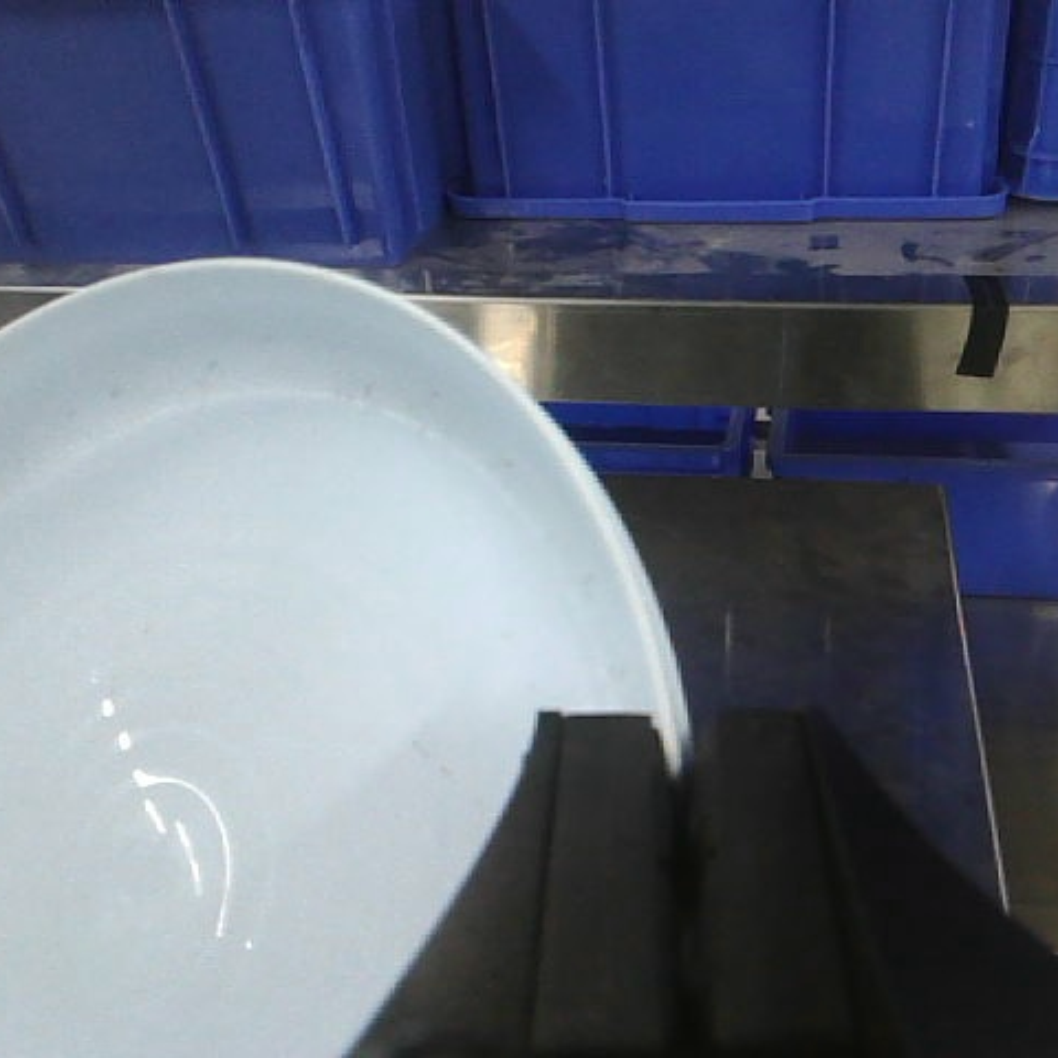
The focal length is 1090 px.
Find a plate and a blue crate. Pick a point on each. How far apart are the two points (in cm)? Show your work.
Plate: at (296, 563), depth: about 17.3 cm
Blue crate: at (611, 109), depth: about 68.2 cm
Gap across the image: about 24.8 cm
Depth gap = 68.2 - 17.3 = 50.9 cm
Straight-line distance = sqrt(gap across the image^2 + depth gap^2) = sqrt(24.8^2 + 50.9^2) = 56.6 cm
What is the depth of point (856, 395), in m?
0.564
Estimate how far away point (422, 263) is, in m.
0.622
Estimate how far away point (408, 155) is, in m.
0.634
